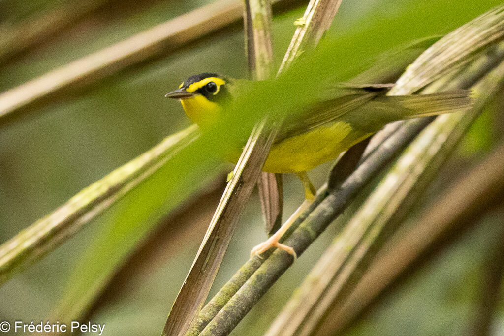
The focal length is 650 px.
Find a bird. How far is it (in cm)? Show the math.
Position in the image: (313, 125)
Edges: (200, 128), (469, 107)
Span in the image = √((469 - 200)² + (128 - 107)²) = 270 px
Actual span ≈ 11.2 cm
Depth = focal length × actual span / span in the image = 650 × 11.2 / 270 = 27.0 cm
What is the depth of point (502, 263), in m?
0.28
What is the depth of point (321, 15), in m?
0.18
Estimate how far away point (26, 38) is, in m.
0.29
